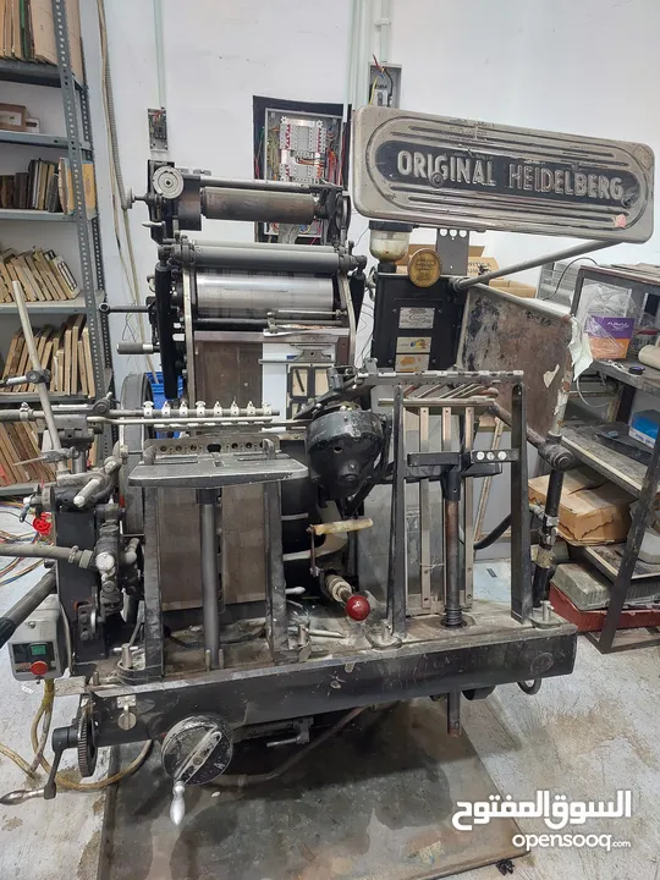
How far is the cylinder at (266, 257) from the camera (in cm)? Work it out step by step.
Opposite edges: (193, 256), (340, 261)
True span ≈ 37.0 cm
Span in the image = √((340 − 193)² + (261 − 256)²) = 147 px
Focal length ≈ 580 px
Depth = focal length × true span ÷ span in the image = 580 × 37.0 ÷ 147 = 146.0 cm
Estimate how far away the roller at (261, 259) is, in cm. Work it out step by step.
Opposite edges: (182, 255), (340, 261)
True span ≈ 39.6 cm
Span in the image = √((340 − 182)² + (261 − 255)²) = 158 px
Depth = focal length × true span ÷ span in the image = 580 × 39.6 ÷ 158 = 145.4 cm
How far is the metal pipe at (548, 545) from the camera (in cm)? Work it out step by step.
Opposite edges: (556, 469), (538, 606)
True span ≈ 33.9 cm
Span in the image = √((556 − 538)² + (606 − 469)²) = 138 px
Depth = focal length × true span ÷ span in the image = 580 × 33.9 ÷ 138 = 142.5 cm
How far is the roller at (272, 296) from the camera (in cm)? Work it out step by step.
Opposite edges: (195, 295), (334, 299)
True span ≈ 36.2 cm
Span in the image = √((334 − 195)² + (299 − 295)²) = 139 px
Depth = focal length × true span ÷ span in the image = 580 × 36.2 ÷ 139 = 151.1 cm
